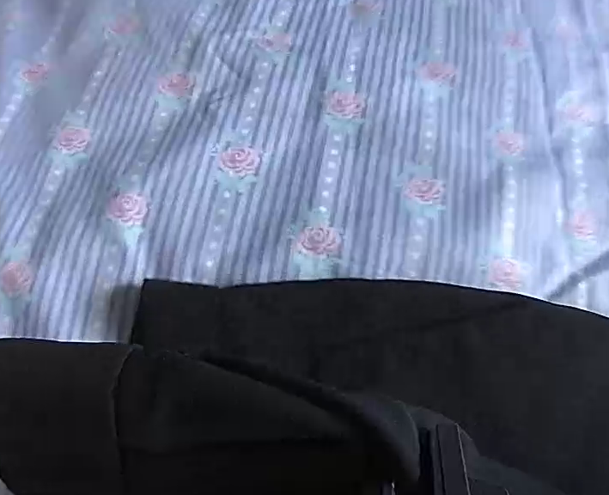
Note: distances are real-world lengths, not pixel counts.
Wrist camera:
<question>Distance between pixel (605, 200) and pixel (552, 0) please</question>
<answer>19 cm.</answer>
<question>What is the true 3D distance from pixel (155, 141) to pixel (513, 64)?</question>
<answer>24 cm.</answer>
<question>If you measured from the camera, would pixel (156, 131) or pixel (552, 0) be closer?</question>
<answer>Pixel (156, 131).</answer>
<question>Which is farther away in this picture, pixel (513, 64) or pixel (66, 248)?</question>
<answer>Pixel (513, 64).</answer>
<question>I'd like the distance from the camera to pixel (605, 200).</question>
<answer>30 cm.</answer>
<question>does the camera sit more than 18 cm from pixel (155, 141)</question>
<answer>Yes.</answer>
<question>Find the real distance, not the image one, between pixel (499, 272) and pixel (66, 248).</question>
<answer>23 cm.</answer>
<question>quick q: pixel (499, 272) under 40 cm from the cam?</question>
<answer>Yes.</answer>
